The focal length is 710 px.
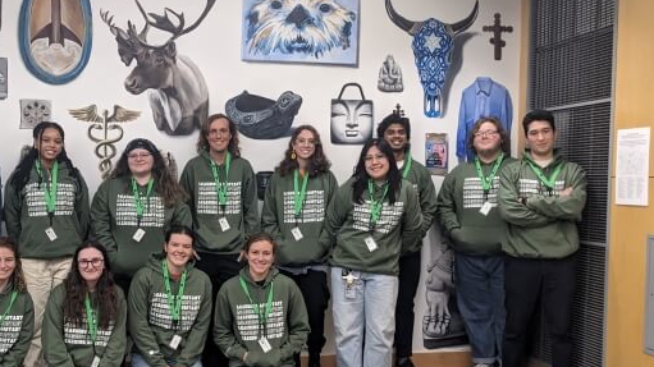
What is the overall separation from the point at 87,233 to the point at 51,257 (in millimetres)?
276

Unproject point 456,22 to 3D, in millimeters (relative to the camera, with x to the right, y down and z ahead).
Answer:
(857, -1079, 4867)

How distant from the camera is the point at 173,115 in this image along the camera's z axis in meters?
4.34

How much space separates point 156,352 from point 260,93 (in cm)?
176

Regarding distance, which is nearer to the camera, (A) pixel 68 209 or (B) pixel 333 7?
(A) pixel 68 209

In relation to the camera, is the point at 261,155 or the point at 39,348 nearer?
the point at 39,348

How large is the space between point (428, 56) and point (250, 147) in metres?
1.33

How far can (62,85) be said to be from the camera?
4167mm

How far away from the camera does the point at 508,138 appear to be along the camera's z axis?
15.5 feet

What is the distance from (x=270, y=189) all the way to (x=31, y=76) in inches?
62.7

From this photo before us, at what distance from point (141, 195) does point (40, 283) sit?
2.42ft

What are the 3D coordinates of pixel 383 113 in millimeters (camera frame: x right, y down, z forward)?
(365, -463, 4734)

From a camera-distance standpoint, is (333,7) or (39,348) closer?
(39,348)

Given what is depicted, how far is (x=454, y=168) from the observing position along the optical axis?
4655 mm

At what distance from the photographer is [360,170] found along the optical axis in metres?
4.16

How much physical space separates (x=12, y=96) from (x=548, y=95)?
3.32 meters

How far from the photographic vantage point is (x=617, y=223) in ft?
13.1

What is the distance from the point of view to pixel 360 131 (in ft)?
15.3

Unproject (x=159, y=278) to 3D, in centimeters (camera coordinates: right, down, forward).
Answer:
(-89, 50, 369)

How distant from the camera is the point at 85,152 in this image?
13.8ft

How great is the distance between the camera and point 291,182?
14.0 ft
